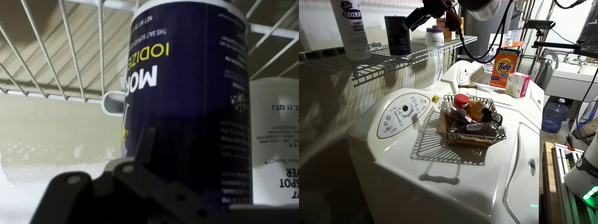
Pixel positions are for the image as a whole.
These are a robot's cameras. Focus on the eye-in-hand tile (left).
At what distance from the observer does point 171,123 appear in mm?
163

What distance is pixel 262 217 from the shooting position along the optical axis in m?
0.09

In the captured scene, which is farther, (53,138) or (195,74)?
(53,138)

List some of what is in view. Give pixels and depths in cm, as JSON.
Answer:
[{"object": "canister", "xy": [188, 88], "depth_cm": 16.6}]

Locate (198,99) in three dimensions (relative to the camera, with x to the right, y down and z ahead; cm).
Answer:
(2.7, -0.7, 16.4)

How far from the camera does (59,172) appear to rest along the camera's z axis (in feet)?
1.45

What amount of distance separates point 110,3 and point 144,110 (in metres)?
0.09

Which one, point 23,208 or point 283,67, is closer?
point 283,67

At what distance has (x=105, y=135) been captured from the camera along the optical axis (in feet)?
1.52

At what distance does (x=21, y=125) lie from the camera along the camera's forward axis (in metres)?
0.46

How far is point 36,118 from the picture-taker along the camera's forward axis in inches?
18.18

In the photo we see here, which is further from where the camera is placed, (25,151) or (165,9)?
(25,151)

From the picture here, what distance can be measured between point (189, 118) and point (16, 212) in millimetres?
345

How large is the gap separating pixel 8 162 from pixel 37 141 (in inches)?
1.73

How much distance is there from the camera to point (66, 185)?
106mm

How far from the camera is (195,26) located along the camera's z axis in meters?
0.18

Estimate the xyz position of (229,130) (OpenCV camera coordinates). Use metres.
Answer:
(0.044, 0.010, 0.165)

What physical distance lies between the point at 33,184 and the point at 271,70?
0.34m
